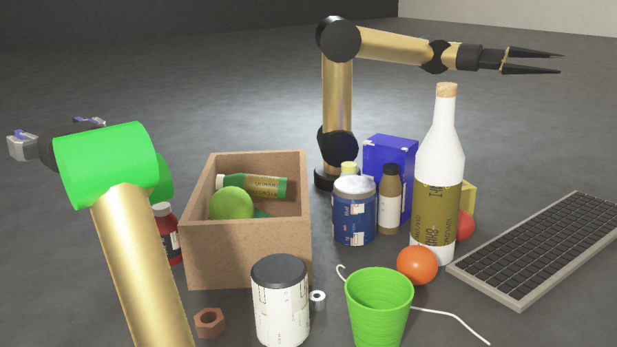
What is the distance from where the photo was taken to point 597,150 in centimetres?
119.6

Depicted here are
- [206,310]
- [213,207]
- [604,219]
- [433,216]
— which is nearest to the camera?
[206,310]

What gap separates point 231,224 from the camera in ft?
2.186

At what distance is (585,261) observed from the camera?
29.25 inches

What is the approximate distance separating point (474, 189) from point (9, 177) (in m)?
1.139

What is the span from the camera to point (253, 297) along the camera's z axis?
1.898 feet

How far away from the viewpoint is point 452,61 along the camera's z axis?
1.086 metres

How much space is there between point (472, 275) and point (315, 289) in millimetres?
250

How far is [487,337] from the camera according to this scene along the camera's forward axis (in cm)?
60.2

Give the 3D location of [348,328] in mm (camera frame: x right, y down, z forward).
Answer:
(57, 219, 626)

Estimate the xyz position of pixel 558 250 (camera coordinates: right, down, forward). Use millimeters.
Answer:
(424, 130, 753)

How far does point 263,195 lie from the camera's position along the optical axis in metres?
0.821

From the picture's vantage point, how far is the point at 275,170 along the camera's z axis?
94.6 centimetres

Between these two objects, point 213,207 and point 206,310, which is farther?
point 213,207

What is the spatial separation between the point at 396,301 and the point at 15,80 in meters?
2.492

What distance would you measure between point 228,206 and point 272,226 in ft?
0.381

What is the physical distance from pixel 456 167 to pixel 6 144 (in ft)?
4.540

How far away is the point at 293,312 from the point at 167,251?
11.81 inches

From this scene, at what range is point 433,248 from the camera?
2.416 ft

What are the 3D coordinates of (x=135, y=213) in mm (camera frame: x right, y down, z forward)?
(-131, 30, 336)

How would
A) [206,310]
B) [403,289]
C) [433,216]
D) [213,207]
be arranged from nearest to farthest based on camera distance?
[403,289], [206,310], [433,216], [213,207]

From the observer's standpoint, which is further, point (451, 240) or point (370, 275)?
point (451, 240)
